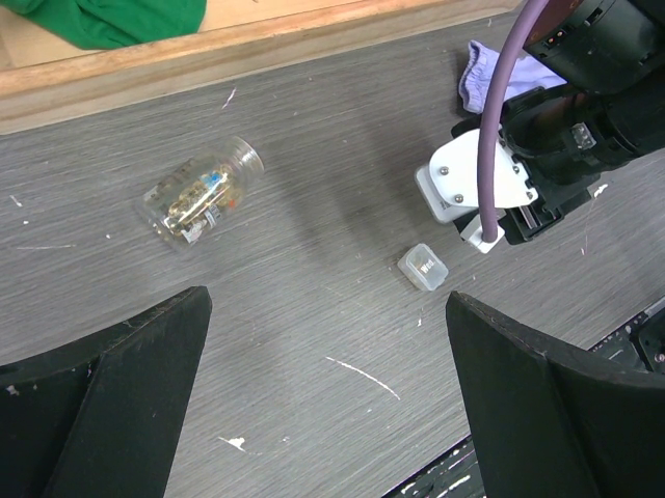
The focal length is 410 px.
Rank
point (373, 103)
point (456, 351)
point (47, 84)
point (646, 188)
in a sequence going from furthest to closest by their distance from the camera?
point (646, 188) > point (373, 103) > point (47, 84) > point (456, 351)

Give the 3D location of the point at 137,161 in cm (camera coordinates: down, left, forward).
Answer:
(-7.3, 15.9, 33.0)

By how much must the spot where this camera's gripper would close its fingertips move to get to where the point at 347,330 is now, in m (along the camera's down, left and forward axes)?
(0.053, -0.015, 0.210)

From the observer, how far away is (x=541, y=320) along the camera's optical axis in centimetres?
43.0

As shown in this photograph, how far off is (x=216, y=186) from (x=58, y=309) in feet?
0.476

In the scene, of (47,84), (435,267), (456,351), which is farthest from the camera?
(435,267)

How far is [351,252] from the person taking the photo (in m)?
0.375

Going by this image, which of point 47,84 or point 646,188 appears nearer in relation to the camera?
point 47,84

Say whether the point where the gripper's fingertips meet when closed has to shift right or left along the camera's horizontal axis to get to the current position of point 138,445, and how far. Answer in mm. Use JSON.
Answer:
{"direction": "left", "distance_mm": 43}

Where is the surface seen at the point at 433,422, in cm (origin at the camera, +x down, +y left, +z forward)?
(15.6, -9.2, 36.8)

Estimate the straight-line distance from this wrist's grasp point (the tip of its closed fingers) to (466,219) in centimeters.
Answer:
14.6

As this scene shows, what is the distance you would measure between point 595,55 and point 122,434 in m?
0.247

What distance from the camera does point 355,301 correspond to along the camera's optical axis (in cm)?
36.7

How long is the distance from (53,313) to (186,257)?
3.93 inches

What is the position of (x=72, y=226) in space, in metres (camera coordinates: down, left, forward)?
(-0.018, 0.197, 0.306)

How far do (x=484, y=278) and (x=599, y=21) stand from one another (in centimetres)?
26.9

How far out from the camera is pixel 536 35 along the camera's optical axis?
0.650 feet

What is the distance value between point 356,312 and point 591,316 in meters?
0.284

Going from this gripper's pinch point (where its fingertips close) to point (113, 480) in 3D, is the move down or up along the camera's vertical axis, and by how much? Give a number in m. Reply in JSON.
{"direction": "down", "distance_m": 0.032}

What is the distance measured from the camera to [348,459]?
0.338 m

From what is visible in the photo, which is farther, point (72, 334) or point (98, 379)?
point (72, 334)

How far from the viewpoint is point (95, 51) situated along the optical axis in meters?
0.328

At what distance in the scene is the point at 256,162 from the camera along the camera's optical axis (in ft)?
1.058

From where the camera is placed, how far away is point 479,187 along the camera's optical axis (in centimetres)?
20.5

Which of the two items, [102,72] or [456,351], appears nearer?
[456,351]

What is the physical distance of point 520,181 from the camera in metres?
0.271

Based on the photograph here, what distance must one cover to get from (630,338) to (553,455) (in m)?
0.492
